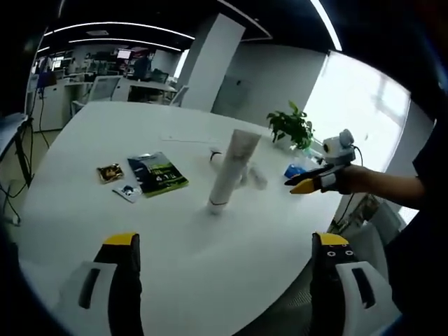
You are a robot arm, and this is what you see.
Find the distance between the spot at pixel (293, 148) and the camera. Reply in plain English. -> The distance between the lens and the spot at pixel (293, 148) is 1079 millimeters.
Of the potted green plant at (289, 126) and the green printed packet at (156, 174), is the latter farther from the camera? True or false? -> False
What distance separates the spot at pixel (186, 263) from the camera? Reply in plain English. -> The camera sees the spot at pixel (186, 263) at a depth of 195 millimeters.
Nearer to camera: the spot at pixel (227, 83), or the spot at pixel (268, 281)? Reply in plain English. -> Between the spot at pixel (227, 83) and the spot at pixel (268, 281), the one closer to the camera is the spot at pixel (268, 281).
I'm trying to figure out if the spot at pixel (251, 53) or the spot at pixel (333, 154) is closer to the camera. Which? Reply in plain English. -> Of the spot at pixel (251, 53) and the spot at pixel (333, 154), nearest the camera position is the spot at pixel (333, 154).
